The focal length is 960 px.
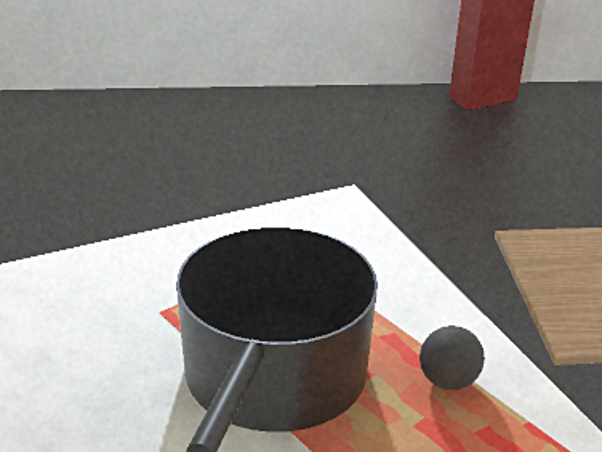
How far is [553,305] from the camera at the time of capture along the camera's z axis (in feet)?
2.248

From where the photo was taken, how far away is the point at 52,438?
0.919 meters

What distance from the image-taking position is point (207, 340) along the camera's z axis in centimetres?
89.7

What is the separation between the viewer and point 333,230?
124.7 centimetres

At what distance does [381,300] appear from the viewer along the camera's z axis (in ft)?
3.680

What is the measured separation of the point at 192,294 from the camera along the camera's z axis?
1006 mm
